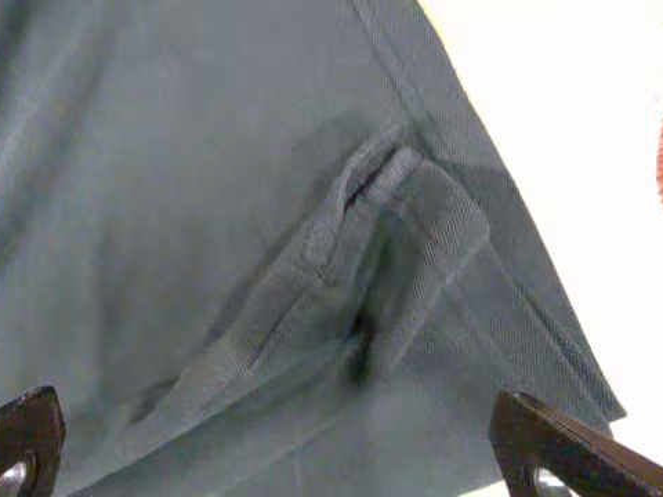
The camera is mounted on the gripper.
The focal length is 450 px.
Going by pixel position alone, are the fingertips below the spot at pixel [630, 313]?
Yes.

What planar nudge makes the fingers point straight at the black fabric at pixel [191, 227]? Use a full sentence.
To aim the arm at the black fabric at pixel [191, 227], jog it 36 mm to the left and 9 mm up.

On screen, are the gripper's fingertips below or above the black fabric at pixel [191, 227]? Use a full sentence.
The gripper's fingertips appear below the black fabric at pixel [191, 227] in the image.

